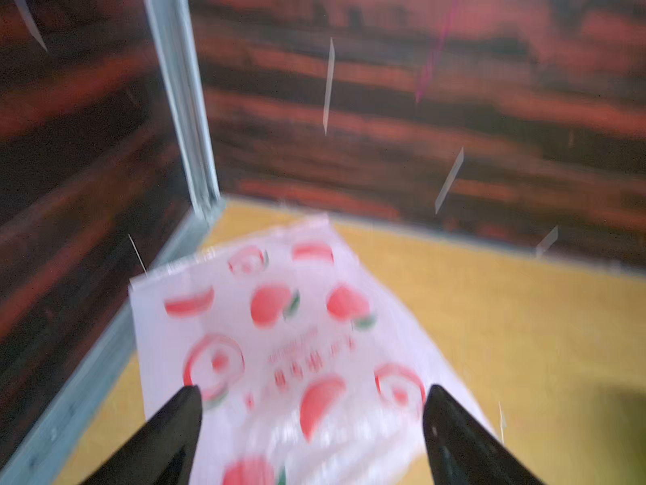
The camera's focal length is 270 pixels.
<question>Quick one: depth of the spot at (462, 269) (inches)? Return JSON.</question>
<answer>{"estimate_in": 19.2}</answer>
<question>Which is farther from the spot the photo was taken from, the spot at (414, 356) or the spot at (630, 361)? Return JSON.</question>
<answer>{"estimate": "spot at (630, 361)"}</answer>
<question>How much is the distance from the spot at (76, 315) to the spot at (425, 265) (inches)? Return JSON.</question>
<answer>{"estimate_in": 20.3}</answer>
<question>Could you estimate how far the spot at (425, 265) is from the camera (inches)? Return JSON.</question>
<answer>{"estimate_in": 19.1}</answer>
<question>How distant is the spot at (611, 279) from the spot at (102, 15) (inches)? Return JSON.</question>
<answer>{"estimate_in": 33.7}</answer>
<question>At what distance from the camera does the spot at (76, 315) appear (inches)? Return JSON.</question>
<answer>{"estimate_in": 12.6}</answer>
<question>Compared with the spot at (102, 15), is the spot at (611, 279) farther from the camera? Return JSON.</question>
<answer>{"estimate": true}</answer>
